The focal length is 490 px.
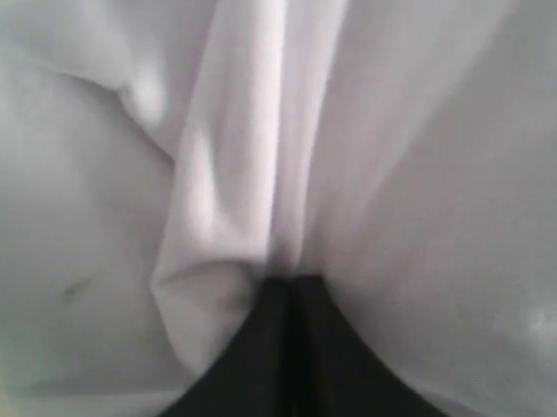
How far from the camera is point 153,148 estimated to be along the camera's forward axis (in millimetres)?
105

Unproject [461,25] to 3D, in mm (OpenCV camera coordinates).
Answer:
(37, -37, 99)

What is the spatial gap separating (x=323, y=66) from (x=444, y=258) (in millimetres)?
50

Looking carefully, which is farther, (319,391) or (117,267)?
(117,267)

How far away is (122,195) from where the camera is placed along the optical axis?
0.357 ft

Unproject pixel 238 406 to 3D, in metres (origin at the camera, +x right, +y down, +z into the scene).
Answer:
(-0.006, 0.027, 0.071)

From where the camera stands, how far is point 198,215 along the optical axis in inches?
4.13

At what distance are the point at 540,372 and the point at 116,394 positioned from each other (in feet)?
0.324

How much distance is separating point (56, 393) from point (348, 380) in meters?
0.077

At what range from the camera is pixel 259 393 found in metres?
0.074

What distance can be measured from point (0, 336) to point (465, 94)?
11.3 cm

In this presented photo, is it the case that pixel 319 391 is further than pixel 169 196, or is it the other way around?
pixel 169 196

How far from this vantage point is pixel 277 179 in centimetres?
10.6

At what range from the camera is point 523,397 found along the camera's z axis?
118 mm

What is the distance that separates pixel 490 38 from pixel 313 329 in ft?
0.226

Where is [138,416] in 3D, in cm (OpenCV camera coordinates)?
(-3.3, 4.9, 12.1)

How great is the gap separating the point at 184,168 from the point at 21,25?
40mm

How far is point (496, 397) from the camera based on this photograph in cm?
11.8

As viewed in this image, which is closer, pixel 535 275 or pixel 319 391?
pixel 319 391

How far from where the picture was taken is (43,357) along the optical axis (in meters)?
0.117

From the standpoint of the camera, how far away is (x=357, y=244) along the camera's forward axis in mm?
111
